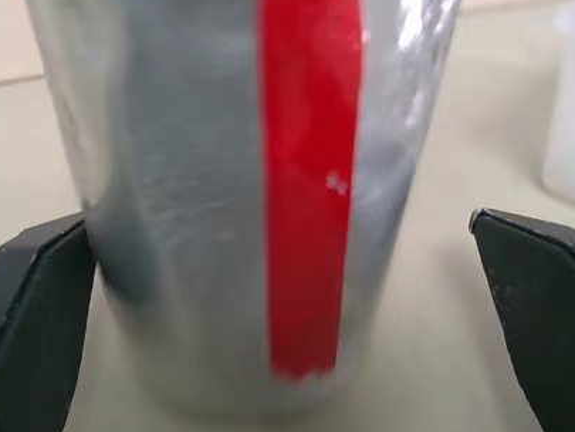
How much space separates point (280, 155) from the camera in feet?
0.191

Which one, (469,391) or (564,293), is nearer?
(564,293)

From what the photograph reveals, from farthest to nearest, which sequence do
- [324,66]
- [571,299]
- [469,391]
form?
1. [469,391]
2. [571,299]
3. [324,66]

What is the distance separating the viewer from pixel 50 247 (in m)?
0.074

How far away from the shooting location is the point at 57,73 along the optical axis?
6.0 centimetres

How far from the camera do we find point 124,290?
75 mm

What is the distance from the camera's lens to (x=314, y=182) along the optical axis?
61 mm

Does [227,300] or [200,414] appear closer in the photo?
[227,300]

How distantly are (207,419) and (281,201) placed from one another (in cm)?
5.4

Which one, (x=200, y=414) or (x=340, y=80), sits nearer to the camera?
(x=340, y=80)

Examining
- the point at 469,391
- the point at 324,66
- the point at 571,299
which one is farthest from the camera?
the point at 469,391

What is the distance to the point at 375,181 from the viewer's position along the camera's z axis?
6.3cm

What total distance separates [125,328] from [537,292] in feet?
0.202

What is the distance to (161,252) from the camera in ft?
0.216

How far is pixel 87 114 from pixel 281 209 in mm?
24

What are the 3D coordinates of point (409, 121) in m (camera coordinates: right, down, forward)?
(0.013, -0.011, 0.063)

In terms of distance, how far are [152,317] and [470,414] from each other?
6.5cm

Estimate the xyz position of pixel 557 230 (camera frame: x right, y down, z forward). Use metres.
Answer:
(0.040, 0.002, 0.087)

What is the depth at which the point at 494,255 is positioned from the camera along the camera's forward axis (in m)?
0.099

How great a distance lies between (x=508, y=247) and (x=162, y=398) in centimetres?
6.4

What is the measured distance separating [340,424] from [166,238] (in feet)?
0.188

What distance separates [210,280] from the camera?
0.067 meters

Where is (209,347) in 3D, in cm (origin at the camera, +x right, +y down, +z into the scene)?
(-1.1, 1.8, 7.6)
